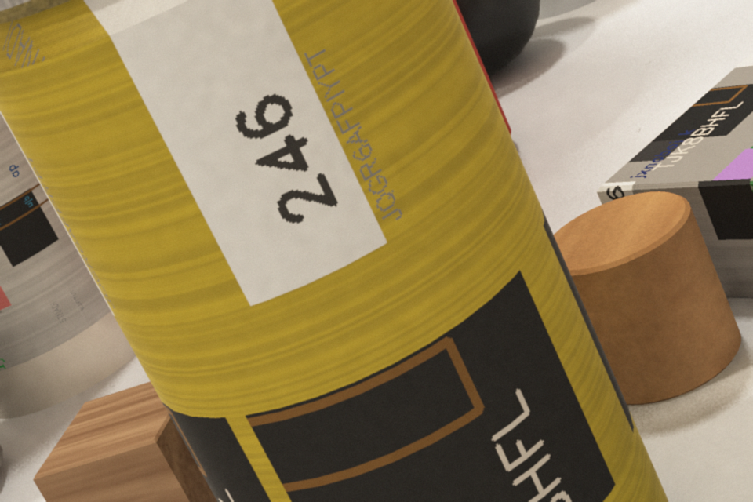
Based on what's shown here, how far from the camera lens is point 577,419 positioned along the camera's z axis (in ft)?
0.69

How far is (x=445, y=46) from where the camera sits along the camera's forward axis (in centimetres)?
19.7

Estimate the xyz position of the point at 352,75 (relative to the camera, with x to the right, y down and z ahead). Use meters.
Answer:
(-0.003, -0.022, 0.184)

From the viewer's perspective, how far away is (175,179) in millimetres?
184

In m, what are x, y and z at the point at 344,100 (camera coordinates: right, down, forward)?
(-0.004, -0.019, 0.184)

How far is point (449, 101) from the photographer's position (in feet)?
0.64

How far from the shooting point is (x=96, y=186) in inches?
7.46

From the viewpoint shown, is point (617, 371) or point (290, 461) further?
point (617, 371)

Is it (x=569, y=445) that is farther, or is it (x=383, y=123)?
(x=569, y=445)

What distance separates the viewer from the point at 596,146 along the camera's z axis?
16.28 inches

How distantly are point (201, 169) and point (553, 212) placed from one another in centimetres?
21.1

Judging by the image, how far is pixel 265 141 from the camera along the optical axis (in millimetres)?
182

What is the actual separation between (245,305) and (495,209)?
0.04 metres

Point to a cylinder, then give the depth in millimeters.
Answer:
(651, 294), 268 millimeters

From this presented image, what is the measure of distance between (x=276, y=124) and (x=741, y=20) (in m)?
0.31

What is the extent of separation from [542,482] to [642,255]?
0.238 ft

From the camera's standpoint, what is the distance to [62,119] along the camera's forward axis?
0.610ft

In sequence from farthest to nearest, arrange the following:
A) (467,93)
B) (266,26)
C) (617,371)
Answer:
(617,371)
(467,93)
(266,26)
